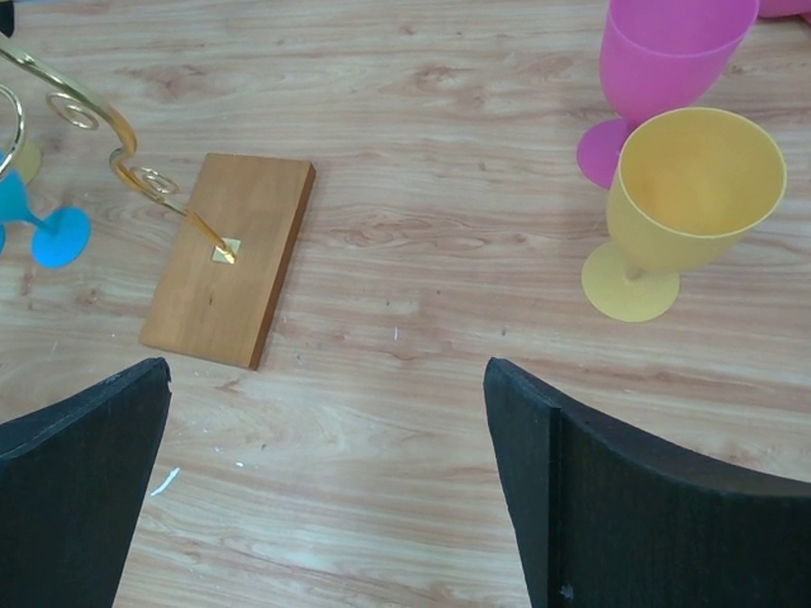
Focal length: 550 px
**Question:** Which way should the yellow goblet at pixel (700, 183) slide to reach the farther side edge of the photo, left or right?
**Answer:** Left.

**Question:** Sliding the yellow goblet straight sideways out of the frame, which way is the shorter trip, left or right?
**Answer:** Right.

